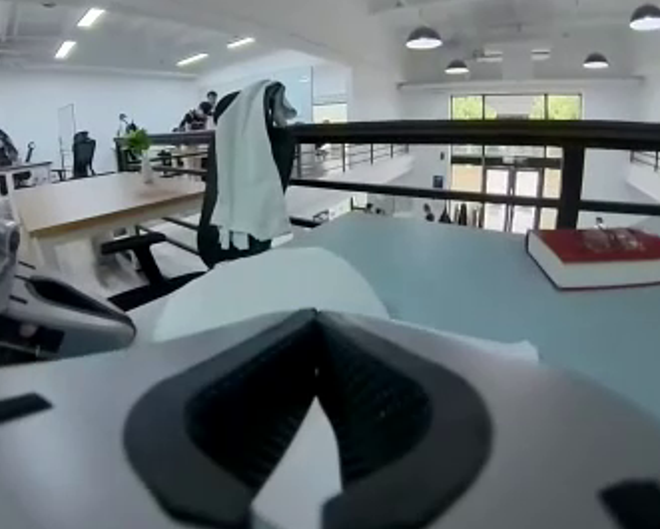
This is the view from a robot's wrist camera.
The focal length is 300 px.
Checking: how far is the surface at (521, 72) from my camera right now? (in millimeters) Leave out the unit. 4397
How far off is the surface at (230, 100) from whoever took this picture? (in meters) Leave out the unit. 0.872
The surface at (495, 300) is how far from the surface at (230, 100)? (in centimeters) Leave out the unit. 94.3
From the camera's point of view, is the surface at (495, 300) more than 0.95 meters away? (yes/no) No
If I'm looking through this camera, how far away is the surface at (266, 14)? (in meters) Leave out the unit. 2.758
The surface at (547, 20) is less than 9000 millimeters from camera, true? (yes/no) Yes
